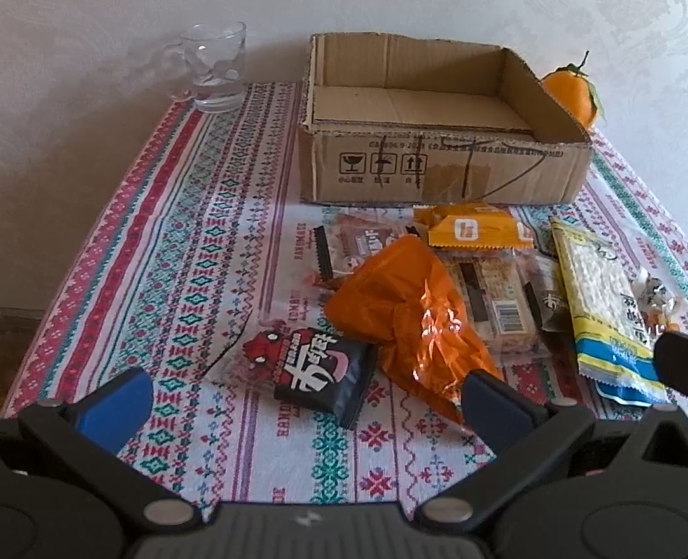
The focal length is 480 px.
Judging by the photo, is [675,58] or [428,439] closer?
[428,439]

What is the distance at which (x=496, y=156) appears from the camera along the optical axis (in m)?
0.352

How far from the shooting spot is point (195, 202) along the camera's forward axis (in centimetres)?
37.8

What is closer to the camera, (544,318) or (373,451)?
(373,451)

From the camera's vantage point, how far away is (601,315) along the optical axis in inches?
10.53

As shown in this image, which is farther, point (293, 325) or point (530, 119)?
point (530, 119)

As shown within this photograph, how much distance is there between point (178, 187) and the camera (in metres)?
0.400

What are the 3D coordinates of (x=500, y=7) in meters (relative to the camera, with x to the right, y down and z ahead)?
(0.204, -0.336, 0.500)

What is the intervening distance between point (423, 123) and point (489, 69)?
14.7 cm

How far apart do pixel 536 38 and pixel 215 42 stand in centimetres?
40.6

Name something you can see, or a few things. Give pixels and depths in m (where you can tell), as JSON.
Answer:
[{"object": "crinkled glossy orange bag", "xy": [408, 324], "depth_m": 0.260}, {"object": "clear glass mug", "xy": [215, 67]}, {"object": "worktop", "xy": [186, 228], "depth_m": 0.356}]

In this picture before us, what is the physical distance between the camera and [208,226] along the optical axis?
35.8 cm

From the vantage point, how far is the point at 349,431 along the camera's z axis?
245 mm

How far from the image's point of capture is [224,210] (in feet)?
1.228

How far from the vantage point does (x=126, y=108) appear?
1.869 feet

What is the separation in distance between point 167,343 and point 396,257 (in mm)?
152

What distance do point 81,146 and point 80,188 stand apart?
0.259ft

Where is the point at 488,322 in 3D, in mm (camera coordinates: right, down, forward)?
(88, 27, 278)
